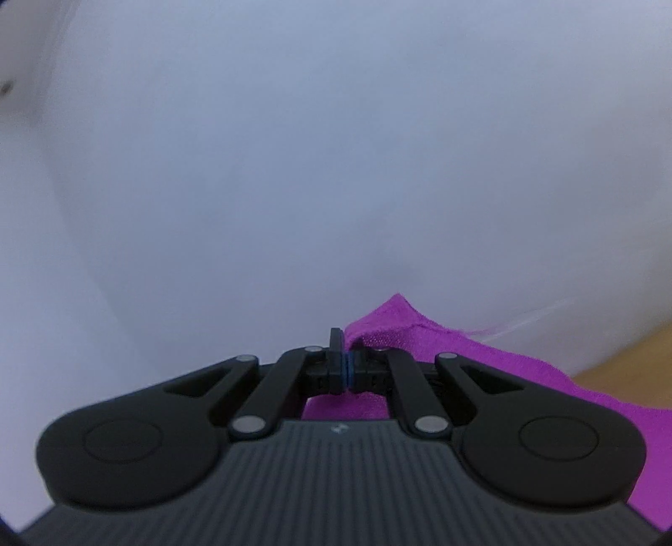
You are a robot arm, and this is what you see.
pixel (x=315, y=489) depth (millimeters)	44
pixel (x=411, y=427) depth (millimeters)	59
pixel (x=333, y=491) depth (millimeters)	44
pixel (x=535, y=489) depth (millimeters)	37
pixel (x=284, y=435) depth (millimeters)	58
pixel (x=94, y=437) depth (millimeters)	47
